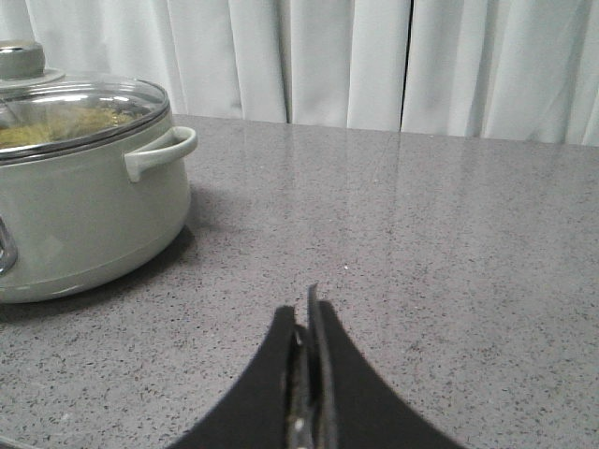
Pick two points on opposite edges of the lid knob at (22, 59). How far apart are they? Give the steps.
Actual size ≈ 3.6 cm
Endpoints: (22, 40), (22, 78)
Size in pixels = 78 − 40 = 38 px
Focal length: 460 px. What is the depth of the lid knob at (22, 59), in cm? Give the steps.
Depth = focal length × actual size / size in pixels = 460 × 3.6 / 38 = 43.6 cm
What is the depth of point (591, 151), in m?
0.671
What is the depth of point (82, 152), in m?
0.339
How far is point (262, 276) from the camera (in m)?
0.422
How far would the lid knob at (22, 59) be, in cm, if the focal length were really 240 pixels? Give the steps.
Depth = focal length × actual size / size in pixels = 240 × 3.6 / 38 = 22.7 cm
